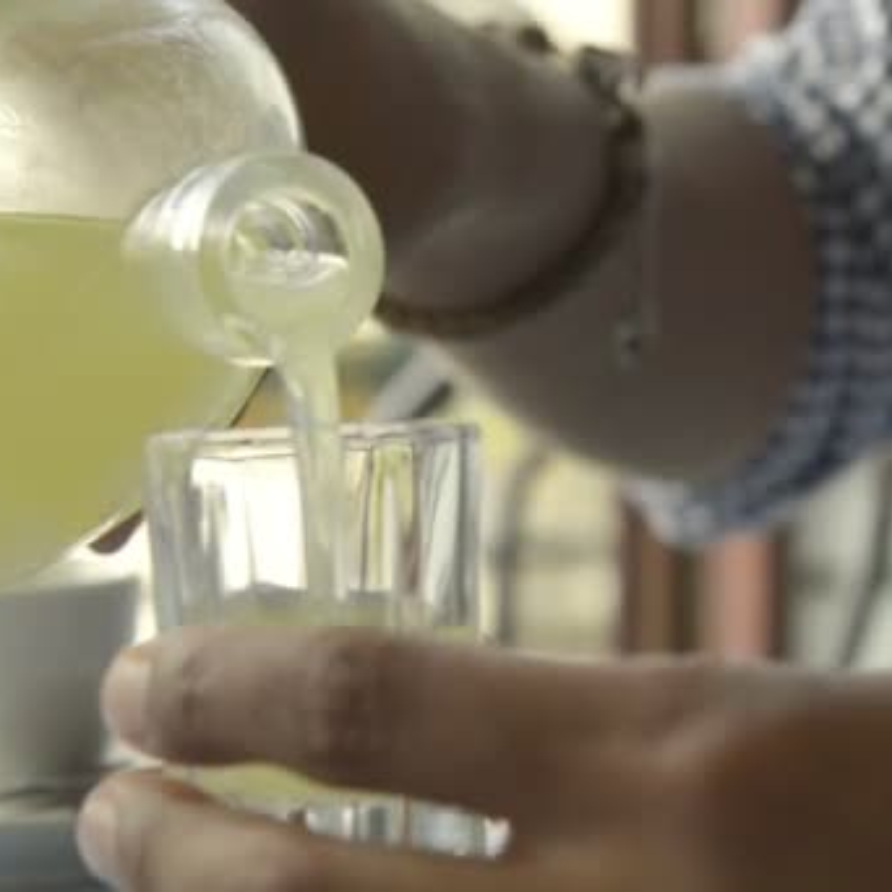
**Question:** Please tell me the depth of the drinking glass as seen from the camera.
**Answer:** Roughly 19.2 inches

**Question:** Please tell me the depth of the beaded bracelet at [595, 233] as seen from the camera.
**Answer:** Roughly 31.6 inches

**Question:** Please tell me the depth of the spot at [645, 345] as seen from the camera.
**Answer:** Roughly 32.6 inches

